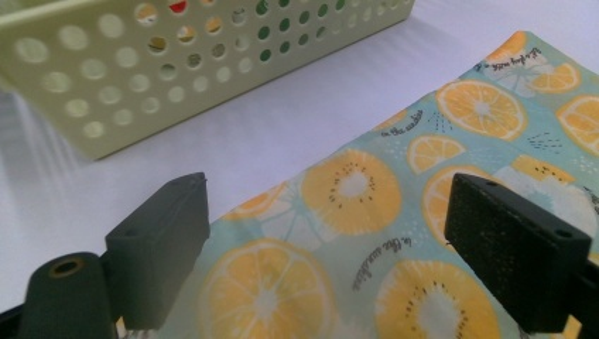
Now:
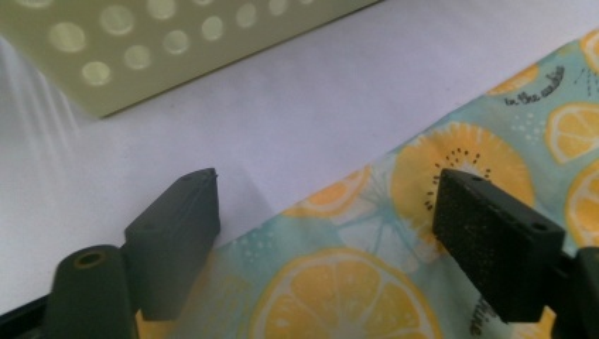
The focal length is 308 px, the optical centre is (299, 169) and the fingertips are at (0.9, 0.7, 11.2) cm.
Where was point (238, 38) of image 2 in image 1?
[195, 99]
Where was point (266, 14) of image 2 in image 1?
[215, 82]
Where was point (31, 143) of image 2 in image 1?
[44, 182]
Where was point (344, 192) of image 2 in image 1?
[266, 198]
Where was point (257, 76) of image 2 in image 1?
[212, 125]
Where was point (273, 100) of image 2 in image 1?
[224, 140]
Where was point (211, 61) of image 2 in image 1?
[177, 116]
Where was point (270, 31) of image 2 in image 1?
[220, 92]
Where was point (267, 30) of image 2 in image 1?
[218, 92]
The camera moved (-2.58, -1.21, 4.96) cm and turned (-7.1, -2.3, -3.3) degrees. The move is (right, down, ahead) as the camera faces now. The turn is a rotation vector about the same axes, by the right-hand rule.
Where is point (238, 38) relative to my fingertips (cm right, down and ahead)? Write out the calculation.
Same point in image 1: (195, 99)
Lens distortion: small
With the camera's turn undone = (195, 99) rotated by (7.1, 2.3, 3.3) degrees = (210, 53)
Disparity in x = 210 - 238 = -28 px
Pixels from centre = 210 - 299 = -89 px
Depth = (focal length * move right - pixels from centre * move ahead) / disparity = (308 * (-2.58) - (-89) * 4.96) / (-28) = (-794.64 - (-441.44)) / (-28) = -353.2 / (-28) = 12.6 cm
Right of the camera = (x - centre x) * depth / focal length = (238 - 299) * 12.6 / 308 = -2.5 cm
Down from the camera = (y - centre y) * depth / focal length = (38 - 169) * 12.6 / 308 = -5.4 cm
Offset = (right, down, depth) - fingertips = (-2.5, -5.4, 12.6) - (0.9, 0.7, 11.2) = (-3.4, -6.1, 1.4) cm
If I closed now, would that point be between the fingertips? no
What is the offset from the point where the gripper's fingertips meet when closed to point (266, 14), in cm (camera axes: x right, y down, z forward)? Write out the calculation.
Same point in image 1: (215, 82)
Lens distortion: small
With the camera's turn undone = (215, 82) rotated by (7.1, 2.3, 3.3) degrees = (231, 36)
Disparity in x = 231 - 266 = -35 px
Pixels from centre = 231 - 299 = -68 px
Depth = (focal length * move right - pixels from centre * move ahead) / disparity = (308 * (-2.58) - (-68) * 4.96) / (-35) = (-794.64 - (-337.28)) / (-35) = -457.36 / (-35) = 13.1 cm
Right of the camera = (x - centre x) * depth / focal length = (266 - 299) * 13.1 / 308 = -1.4 cm
Down from the camera = (y - centre y) * depth / focal length = (14 - 169) * 13.1 / 308 = -6.6 cm
Offset = (right, down, depth) - fingertips = (-1.4, -6.6, 13.1) - (0.9, 0.7, 11.2) = (-2.3, -7.3, 1.9) cm
If I closed now, would that point be between the fingertips? no
